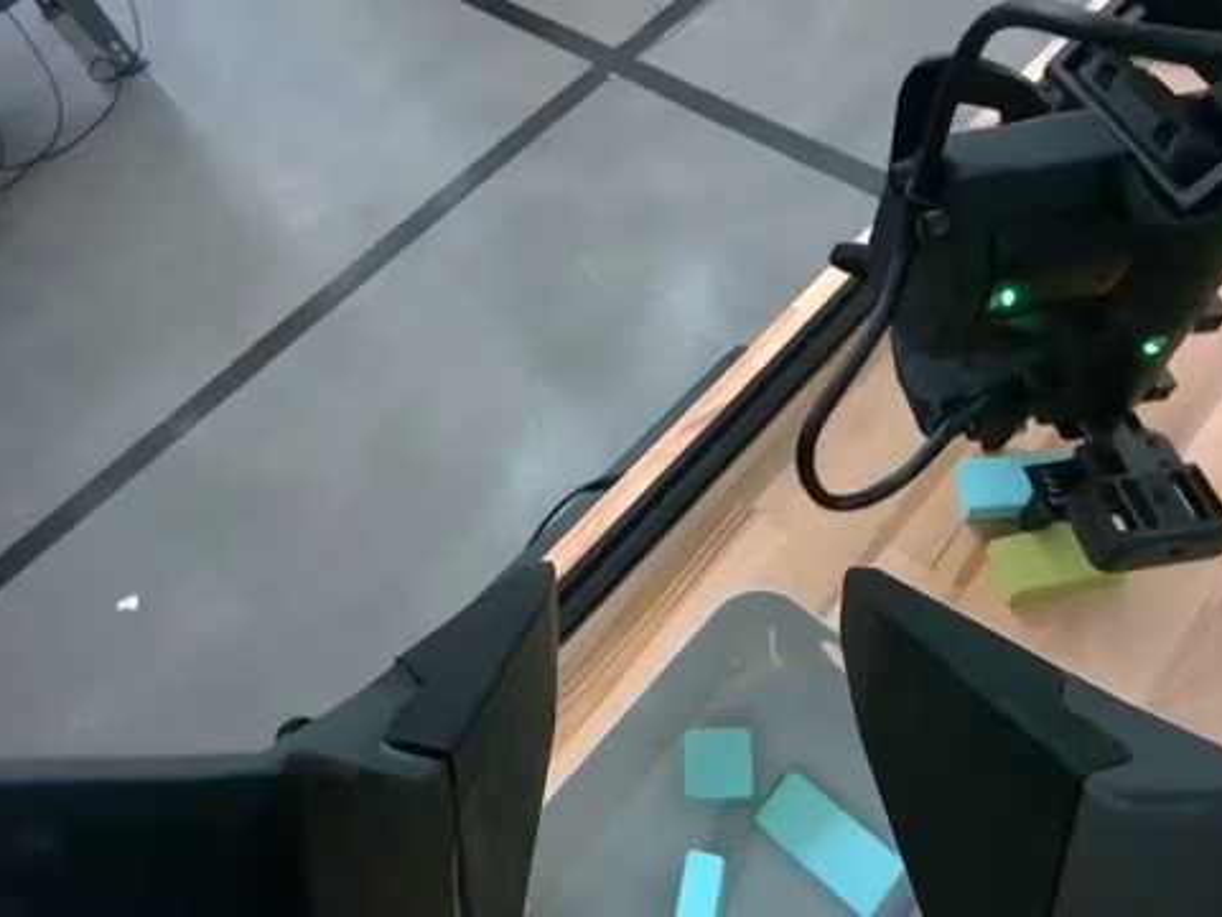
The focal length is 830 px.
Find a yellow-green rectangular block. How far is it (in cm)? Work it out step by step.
Location: (1042, 569)
Edges: (1042, 530), (1059, 594)
Apparent size = √((1059 - 1042)² + (594 - 530)²) = 66 px
True size ≈ 3.2 cm
Distance = focal length × true size / apparent size = 830 × 3.2 / 66 = 40.2 cm
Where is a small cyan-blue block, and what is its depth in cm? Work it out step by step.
Location: (991, 482)
Edges: (1013, 454), (1013, 518)
Apparent size = 518 - 454 = 64 px
True size ≈ 3.5 cm
Distance = focal length × true size / apparent size = 830 × 3.5 / 64 = 45.4 cm
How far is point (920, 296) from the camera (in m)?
0.289
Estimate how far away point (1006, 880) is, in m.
0.068
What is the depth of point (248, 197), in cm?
207.9
